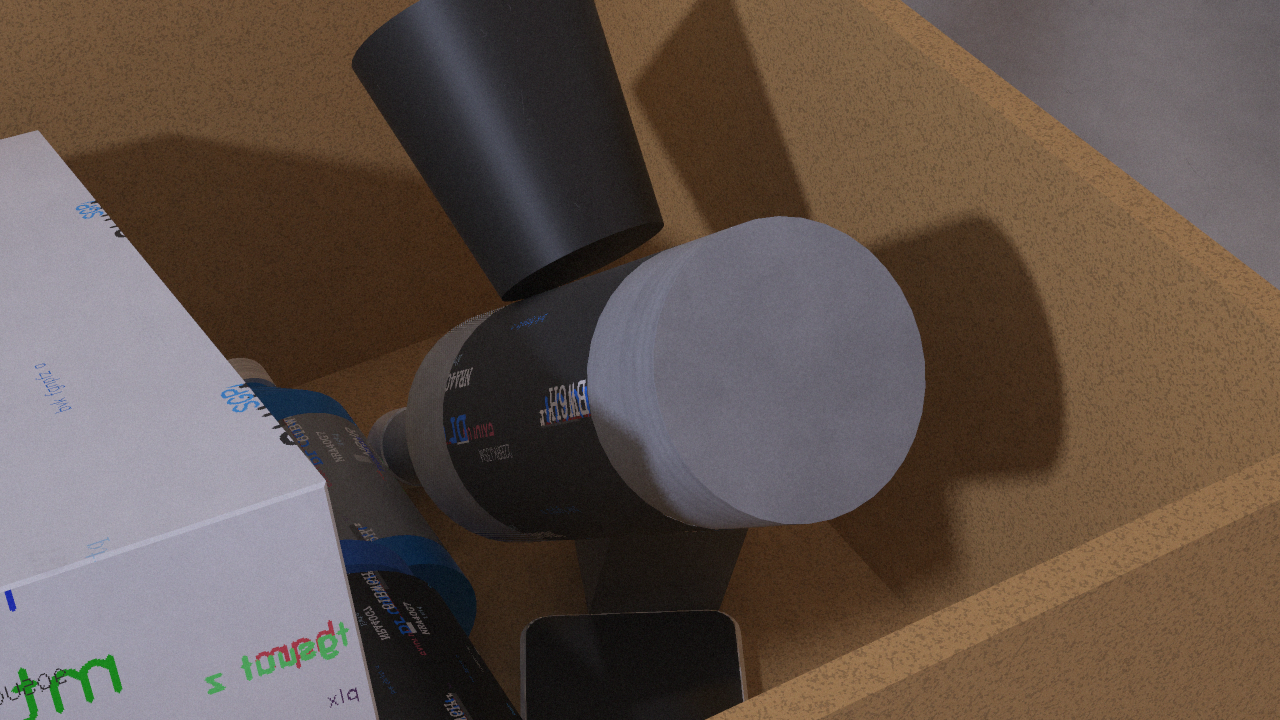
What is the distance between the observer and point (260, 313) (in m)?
0.805

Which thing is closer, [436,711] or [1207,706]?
[1207,706]

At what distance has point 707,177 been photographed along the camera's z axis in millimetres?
769

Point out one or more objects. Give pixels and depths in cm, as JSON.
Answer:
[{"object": "cup", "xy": [516, 133], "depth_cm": 60.2}]

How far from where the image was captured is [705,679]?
0.710 metres

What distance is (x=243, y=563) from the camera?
41.4 cm

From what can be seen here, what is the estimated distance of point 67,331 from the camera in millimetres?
511

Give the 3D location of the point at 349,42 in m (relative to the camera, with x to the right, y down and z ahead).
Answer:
(-0.103, -0.113, 0.755)

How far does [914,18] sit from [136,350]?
26.3 centimetres

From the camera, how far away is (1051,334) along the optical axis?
0.609m

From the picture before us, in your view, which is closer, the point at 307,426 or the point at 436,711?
the point at 436,711

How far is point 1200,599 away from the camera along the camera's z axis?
1.590 ft

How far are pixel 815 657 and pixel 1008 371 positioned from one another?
5.68 inches

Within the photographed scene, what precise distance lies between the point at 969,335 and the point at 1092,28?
1.443ft

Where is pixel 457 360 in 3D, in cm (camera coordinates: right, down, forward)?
(-5.5, 0.0, 64.0)

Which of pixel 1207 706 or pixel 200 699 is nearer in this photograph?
pixel 200 699

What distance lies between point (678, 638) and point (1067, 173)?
232 mm

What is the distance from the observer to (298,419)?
731 mm
